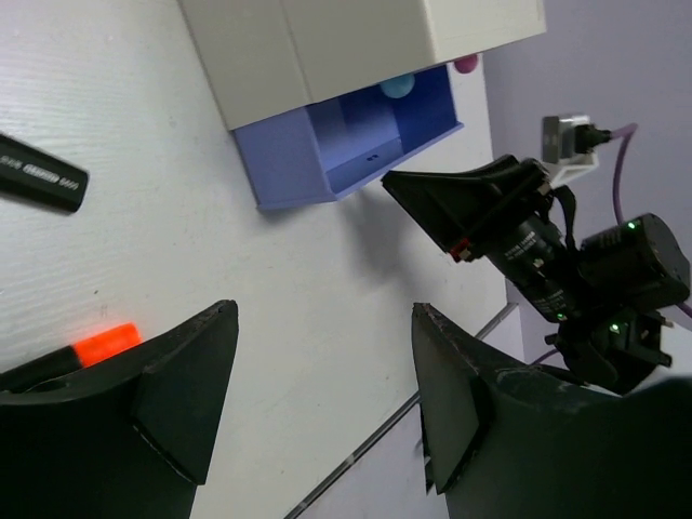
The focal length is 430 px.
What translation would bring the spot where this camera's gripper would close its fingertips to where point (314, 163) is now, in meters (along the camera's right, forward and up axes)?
(-0.010, 0.120, 0.080)

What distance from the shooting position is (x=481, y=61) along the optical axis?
69.2cm

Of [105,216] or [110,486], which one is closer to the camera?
[110,486]

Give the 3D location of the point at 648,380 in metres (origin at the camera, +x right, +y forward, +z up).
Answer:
(0.262, 0.355, -0.098)

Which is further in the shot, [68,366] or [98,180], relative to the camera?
[98,180]

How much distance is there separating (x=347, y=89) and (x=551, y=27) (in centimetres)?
59.9

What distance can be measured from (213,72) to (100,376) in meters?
0.25

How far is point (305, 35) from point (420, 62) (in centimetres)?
6.9

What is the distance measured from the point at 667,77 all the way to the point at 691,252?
0.25 metres

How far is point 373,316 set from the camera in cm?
43.5

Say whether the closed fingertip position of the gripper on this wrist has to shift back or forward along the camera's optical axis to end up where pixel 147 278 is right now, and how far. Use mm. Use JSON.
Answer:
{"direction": "forward", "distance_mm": 105}

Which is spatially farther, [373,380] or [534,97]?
[534,97]

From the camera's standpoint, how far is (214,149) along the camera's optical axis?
11.49 inches

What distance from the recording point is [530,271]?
35.7cm

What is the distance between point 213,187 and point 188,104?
56 mm

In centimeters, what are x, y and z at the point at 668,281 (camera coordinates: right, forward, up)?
(24.2, 30.7, -1.3)

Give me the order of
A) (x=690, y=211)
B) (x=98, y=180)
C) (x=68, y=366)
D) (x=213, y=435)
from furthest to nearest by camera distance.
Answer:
(x=690, y=211) > (x=98, y=180) > (x=68, y=366) > (x=213, y=435)

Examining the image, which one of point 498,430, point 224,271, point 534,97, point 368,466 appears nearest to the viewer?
point 498,430

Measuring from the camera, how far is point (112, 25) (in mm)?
240

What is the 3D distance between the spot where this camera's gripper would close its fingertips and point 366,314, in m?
0.28

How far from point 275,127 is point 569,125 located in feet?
0.79

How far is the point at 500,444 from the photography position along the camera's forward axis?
0.07 metres

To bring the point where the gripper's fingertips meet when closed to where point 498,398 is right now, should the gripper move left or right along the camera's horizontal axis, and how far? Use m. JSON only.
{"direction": "right", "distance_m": 0.032}

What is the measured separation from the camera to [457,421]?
91 mm

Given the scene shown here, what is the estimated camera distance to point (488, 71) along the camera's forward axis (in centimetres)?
72.0

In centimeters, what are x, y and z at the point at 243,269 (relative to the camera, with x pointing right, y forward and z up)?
(-6.8, 31.0, -0.4)

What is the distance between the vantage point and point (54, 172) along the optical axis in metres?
0.21
